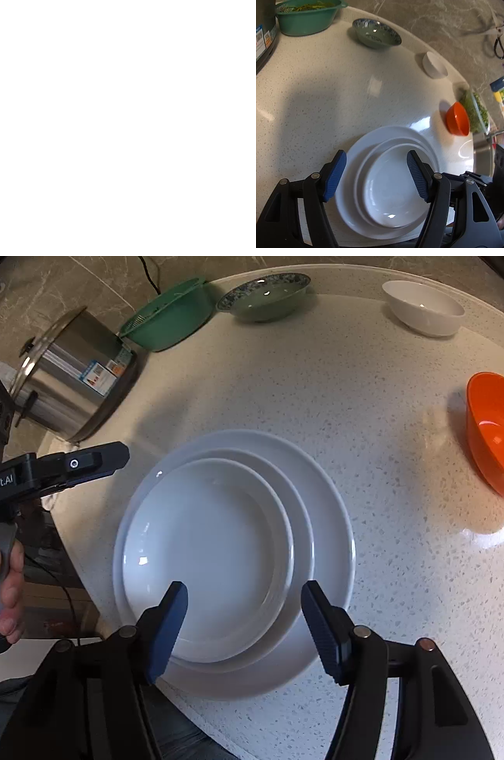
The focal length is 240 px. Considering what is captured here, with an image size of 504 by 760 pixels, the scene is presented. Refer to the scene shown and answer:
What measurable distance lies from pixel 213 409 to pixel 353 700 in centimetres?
27.2

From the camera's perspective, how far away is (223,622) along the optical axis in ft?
0.557

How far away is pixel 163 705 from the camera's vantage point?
168 mm

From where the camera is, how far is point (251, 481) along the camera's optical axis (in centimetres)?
17.8

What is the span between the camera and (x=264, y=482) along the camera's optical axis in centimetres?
17.2

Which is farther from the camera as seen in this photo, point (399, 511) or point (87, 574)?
point (87, 574)

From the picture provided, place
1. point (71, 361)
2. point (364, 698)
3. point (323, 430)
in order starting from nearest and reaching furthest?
point (364, 698) → point (323, 430) → point (71, 361)

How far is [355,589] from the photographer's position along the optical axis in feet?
0.482

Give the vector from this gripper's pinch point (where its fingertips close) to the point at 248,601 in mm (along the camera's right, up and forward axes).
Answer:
(2, -25, 41)

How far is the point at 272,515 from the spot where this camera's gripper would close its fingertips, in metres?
0.062

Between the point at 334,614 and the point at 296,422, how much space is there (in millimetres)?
167

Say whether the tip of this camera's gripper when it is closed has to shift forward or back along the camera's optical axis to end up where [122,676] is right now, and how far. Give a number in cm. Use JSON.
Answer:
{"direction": "back", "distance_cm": 7.7}

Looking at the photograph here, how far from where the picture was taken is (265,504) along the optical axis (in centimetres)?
17.5

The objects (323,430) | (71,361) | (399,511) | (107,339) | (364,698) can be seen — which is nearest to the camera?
(364,698)

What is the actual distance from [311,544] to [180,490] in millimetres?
120

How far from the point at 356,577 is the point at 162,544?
0.549 ft

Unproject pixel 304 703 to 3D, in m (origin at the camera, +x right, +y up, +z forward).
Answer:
(0.041, -0.145, 0.130)

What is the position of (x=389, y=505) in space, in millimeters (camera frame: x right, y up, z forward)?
(100, 3, 152)

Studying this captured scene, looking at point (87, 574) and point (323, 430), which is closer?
point (323, 430)

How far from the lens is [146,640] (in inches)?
2.72

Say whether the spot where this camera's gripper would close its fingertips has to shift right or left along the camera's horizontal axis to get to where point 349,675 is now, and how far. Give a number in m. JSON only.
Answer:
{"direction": "right", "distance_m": 0.038}

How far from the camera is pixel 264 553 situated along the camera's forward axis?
174 millimetres

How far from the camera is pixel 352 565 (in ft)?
0.442

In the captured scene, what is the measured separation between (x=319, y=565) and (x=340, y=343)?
242mm

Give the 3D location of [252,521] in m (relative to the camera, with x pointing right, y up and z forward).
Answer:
(0.000, -0.010, 0.182)

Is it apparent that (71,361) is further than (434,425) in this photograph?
Yes

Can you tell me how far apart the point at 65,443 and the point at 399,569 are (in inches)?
25.09
